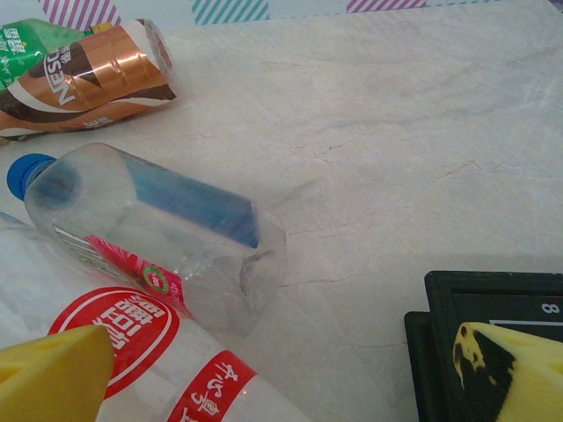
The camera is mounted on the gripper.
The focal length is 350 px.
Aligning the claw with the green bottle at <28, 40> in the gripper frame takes 19 centimeters left and 7 centimeters up.
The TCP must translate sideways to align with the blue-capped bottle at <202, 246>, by 3 centimeters left.
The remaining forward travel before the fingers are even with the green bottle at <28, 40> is 22 centimeters.
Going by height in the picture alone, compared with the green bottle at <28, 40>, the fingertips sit lower.
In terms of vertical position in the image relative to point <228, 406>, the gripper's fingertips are further up.
